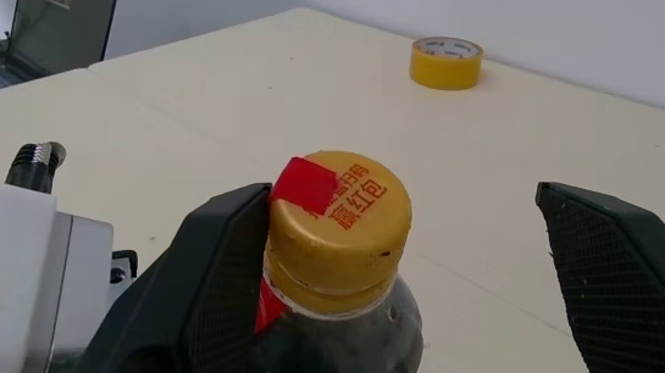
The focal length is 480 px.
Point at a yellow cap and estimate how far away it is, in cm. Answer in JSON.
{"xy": [333, 261], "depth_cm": 9.0}
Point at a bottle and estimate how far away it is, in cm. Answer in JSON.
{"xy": [336, 350], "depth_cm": 10.7}
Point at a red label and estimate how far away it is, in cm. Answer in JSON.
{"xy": [271, 307], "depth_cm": 10.4}
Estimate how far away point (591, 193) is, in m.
0.09
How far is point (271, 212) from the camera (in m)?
0.09
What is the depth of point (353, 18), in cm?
74.3
